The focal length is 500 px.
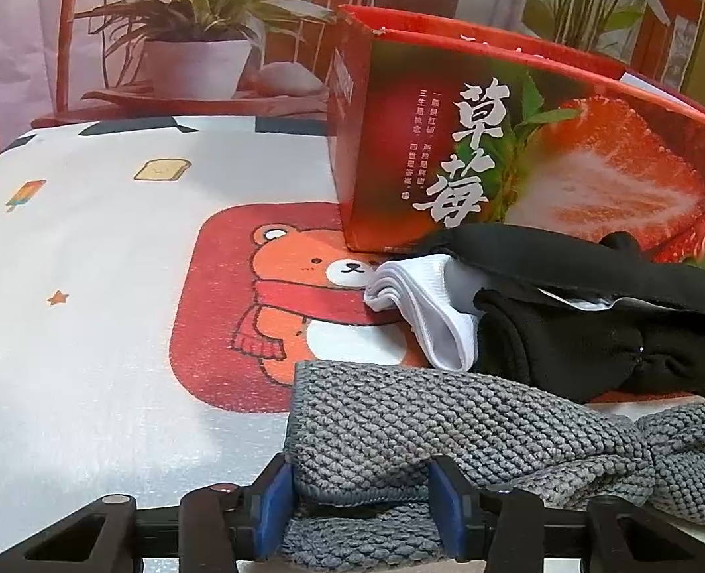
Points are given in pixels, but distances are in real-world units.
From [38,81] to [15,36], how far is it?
7.9 centimetres

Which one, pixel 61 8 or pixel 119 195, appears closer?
pixel 119 195

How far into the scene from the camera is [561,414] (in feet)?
0.47

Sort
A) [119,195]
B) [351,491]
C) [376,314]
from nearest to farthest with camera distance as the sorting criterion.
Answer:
[351,491] < [376,314] < [119,195]

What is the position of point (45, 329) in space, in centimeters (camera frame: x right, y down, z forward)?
(-14.5, 1.6, 20.2)

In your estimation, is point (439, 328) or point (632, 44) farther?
point (632, 44)

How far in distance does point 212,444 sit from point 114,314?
91mm

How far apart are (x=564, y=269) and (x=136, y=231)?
0.763ft

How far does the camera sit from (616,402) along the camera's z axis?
0.20 m

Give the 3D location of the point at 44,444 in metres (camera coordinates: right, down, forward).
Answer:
(-0.116, 0.055, 0.152)

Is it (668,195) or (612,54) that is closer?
(668,195)

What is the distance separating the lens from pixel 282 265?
10.28 inches

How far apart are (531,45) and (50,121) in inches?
23.55

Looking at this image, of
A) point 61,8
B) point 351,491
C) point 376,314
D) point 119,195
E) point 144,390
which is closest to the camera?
point 351,491

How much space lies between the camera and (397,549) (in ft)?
0.39

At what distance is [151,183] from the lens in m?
0.33

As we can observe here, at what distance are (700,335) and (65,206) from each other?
39.0 centimetres

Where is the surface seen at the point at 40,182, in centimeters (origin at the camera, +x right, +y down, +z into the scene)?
(-24.5, -9.0, 33.1)

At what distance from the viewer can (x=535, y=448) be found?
137 mm

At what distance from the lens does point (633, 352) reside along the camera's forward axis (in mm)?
192

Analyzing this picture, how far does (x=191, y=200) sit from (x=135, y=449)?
0.638ft

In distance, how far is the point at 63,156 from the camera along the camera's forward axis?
37.6 cm

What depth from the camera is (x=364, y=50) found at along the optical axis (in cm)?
22.6
